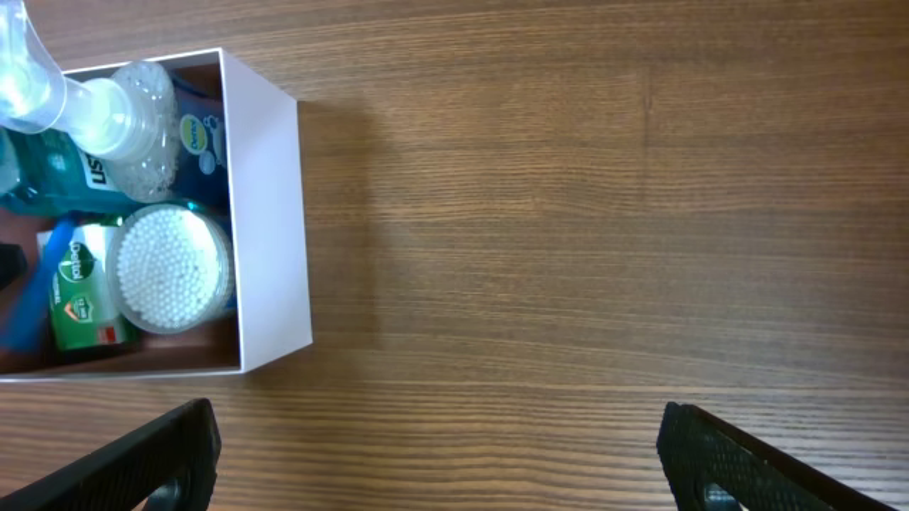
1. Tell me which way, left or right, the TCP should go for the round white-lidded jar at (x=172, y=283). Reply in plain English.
Looks like left.
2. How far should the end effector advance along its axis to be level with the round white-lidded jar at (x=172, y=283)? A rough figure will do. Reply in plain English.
The round white-lidded jar at (x=172, y=283): 178 mm.
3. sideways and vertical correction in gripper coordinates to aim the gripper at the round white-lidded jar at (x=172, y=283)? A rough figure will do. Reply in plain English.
It's 174 mm to the left and 64 mm down.
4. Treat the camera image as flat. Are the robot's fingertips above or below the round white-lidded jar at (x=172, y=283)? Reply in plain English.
In the camera image, the robot's fingertips are below the round white-lidded jar at (x=172, y=283).
